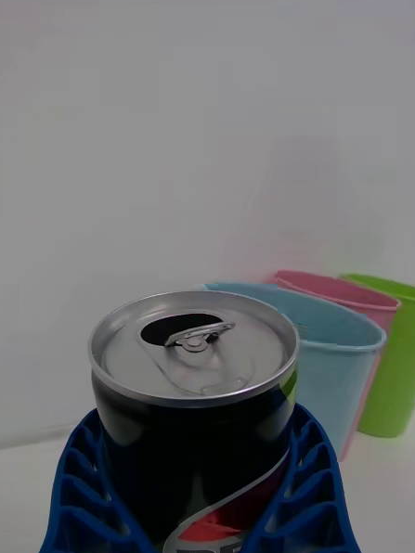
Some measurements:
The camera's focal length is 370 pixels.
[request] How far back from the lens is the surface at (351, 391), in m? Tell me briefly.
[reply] The surface at (351, 391) lies at roughly 0.28 m from the camera.
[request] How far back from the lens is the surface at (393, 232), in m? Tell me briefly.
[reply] The surface at (393, 232) lies at roughly 0.67 m from the camera.
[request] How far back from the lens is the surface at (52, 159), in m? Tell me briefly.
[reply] The surface at (52, 159) lies at roughly 0.35 m from the camera.
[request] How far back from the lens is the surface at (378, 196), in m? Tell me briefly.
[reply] The surface at (378, 196) lies at roughly 0.62 m from the camera.
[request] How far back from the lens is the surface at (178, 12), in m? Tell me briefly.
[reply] The surface at (178, 12) lies at roughly 0.38 m from the camera.
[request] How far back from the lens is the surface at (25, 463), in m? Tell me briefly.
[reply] The surface at (25, 463) lies at roughly 0.39 m from the camera.
